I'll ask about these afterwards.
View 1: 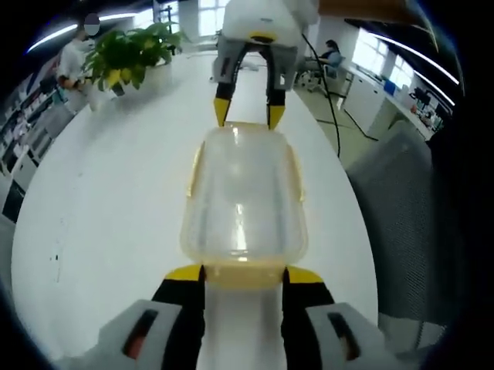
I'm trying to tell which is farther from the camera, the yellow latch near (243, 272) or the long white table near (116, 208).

the long white table

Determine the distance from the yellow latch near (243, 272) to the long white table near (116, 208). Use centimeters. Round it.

24 centimetres

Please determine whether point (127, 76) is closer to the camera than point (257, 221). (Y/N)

N

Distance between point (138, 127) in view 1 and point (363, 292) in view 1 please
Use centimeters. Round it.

58 centimetres

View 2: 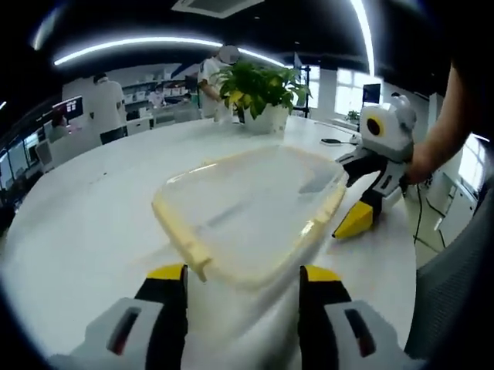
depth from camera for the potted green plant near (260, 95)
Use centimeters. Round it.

52 centimetres

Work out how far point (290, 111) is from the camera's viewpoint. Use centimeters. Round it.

61 centimetres

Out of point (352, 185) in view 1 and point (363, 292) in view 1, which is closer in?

point (363, 292) in view 1

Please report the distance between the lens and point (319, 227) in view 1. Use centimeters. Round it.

22 centimetres

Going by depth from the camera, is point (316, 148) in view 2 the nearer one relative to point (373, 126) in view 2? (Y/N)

N

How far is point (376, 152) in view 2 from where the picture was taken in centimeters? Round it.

17 centimetres

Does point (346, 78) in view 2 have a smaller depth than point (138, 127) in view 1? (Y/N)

N

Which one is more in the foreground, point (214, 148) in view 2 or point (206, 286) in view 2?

point (206, 286) in view 2

